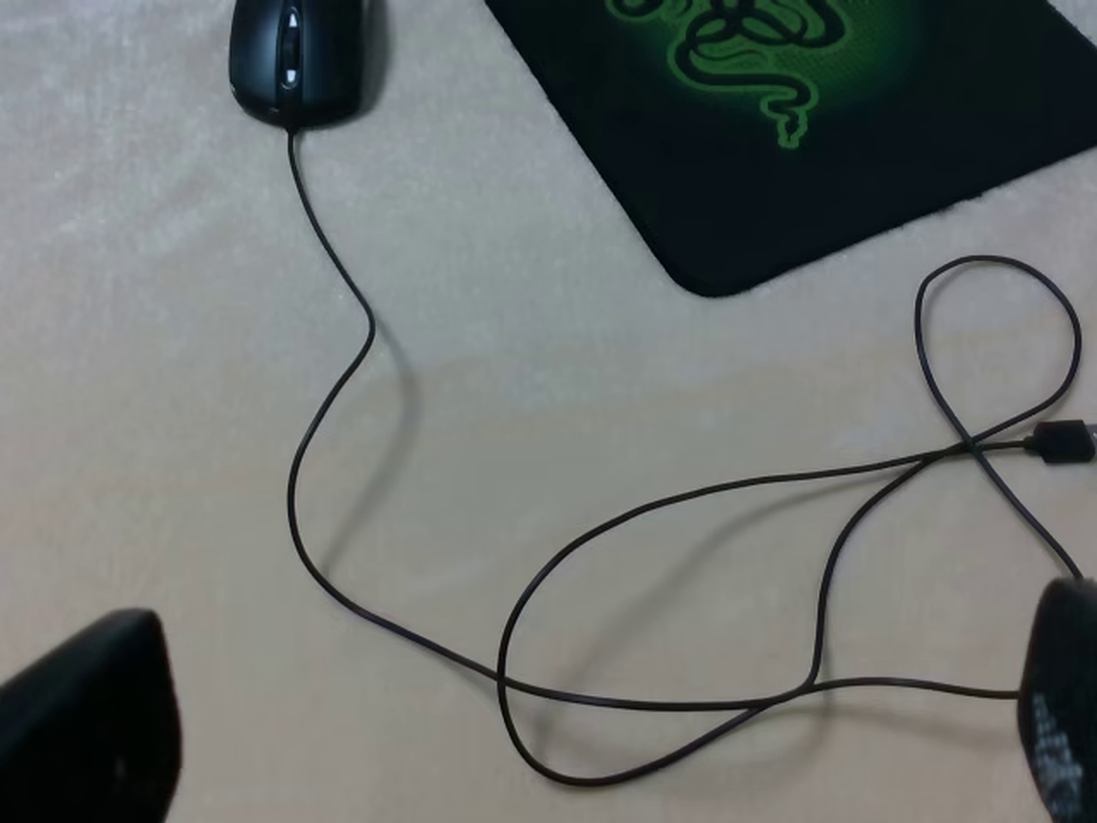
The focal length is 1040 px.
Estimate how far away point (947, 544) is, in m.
0.365
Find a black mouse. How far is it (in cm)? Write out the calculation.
Position in the image: (295, 50)
Edge pixels: (230, 66), (362, 66)
Apparent size = 362 - 230 = 132 px
True size ≈ 5.7 cm
Depth = focal length · true size / apparent size = 1040 · 5.7 / 132 = 44.9 cm
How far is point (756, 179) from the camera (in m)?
0.449
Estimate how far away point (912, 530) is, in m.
0.367
